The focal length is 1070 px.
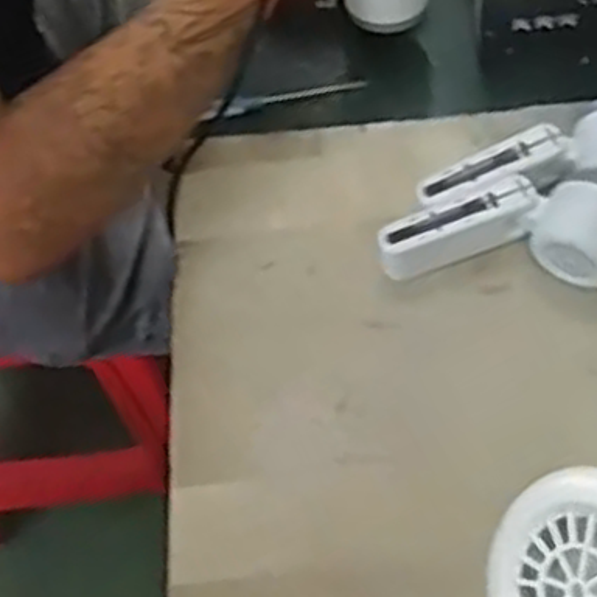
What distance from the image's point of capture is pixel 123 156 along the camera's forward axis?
0.637 meters

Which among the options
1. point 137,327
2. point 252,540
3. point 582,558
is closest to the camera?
point 582,558

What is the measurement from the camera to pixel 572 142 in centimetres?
67.5

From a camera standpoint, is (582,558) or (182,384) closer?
(582,558)

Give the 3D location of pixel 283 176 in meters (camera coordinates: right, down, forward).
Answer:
(-0.010, -0.084, 0.735)

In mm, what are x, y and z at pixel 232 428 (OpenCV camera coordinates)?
(-39, 77, 660)

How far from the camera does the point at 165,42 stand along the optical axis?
0.629 meters

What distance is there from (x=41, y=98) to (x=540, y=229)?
1.008 feet

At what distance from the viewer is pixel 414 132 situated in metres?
0.733

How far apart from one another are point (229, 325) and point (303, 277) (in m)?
0.057

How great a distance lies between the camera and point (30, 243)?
62.4cm

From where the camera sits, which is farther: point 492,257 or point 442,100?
point 442,100

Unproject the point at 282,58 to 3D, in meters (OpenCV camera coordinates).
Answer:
(-0.013, -0.185, 0.817)

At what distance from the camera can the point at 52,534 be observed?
1395 millimetres

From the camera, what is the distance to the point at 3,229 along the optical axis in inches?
23.99

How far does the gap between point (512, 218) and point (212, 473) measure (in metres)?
0.241

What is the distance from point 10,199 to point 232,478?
20.4cm

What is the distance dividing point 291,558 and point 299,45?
15.42 inches

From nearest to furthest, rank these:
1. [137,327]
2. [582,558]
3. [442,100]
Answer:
[582,558] < [442,100] < [137,327]

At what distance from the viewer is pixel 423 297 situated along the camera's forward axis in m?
0.676

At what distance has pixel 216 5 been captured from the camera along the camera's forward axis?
2.097 ft

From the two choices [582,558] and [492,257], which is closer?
[582,558]

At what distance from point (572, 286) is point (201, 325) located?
0.781 ft
